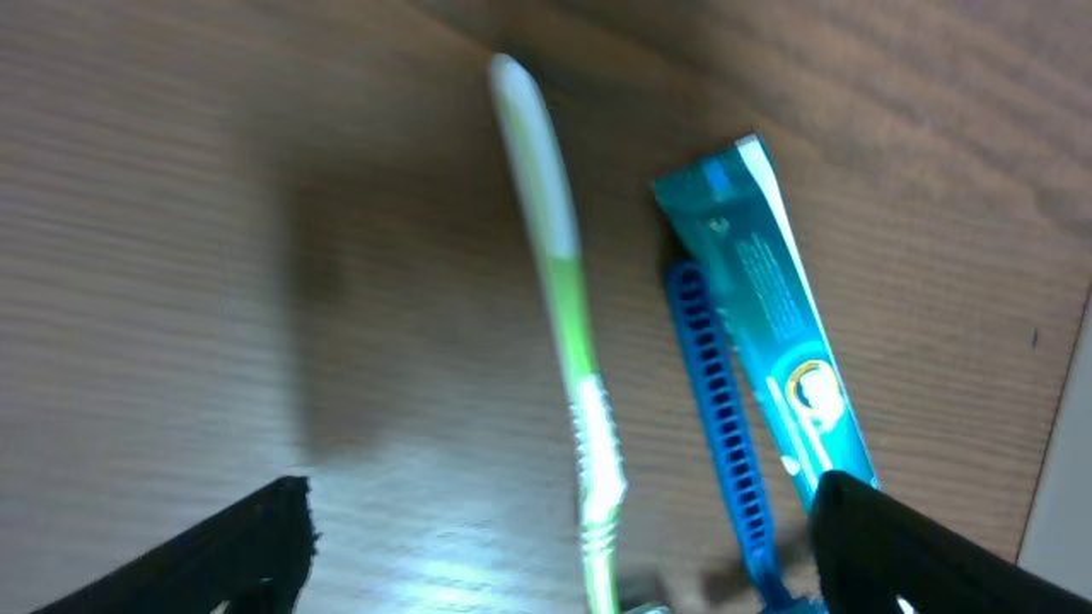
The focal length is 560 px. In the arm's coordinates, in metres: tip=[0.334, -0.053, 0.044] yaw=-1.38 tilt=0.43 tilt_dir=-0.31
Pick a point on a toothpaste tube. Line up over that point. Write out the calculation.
Toothpaste tube: at (719, 196)
Where the gripper would land: (502, 416)
Offset right in the picture ≈ 0.057 m
Offset up in the picture ≈ 0.059 m
Picture right, in the arm's axes = (cos(yaw), sin(yaw)) = (cos(-1.38), sin(-1.38)) = (0.190, -0.982)
Picture up, in the arm's axes = (-sin(yaw), cos(yaw)) = (0.982, 0.190)
Move = offset right * picture right + offset up * picture up = 0.057 * (0.190, -0.982) + 0.059 * (0.982, 0.190) = (0.069, -0.045) m
New position = tip + move = (0.334, -0.053) + (0.069, -0.045) = (0.403, -0.098) m
Length of the move = sqrt(0.069^2 + (-0.045)^2) = 0.082 m
Lined up to begin with (within 0.02 m)? 0.082 >= 0.02, so no
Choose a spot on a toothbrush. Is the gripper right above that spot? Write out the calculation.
Toothbrush: at (536, 162)
Where the gripper would land: (502, 416)
Offset right in the picture ≈ 0.009 m
Offset up in the picture ≈ 0.067 m
Picture right, in the arm's axes = (cos(yaw), sin(yaw)) = (cos(-1.38), sin(-1.38)) = (0.190, -0.982)
Picture up, in the arm's axes = (-sin(yaw), cos(yaw)) = (0.982, 0.190)
Move = offset right * picture right + offset up * picture up = 0.009 * (0.190, -0.982) + 0.067 * (0.982, 0.190) = (0.068, 0.004) m
New position = tip + move = (0.334, -0.053) + (0.068, 0.004) = (0.402, -0.049) m
Length of the move = sqrt(0.068^2 + 0.004^2) = 0.068 m
Lined up (within 0.02 m)? 0.068 >= 0.02, so no
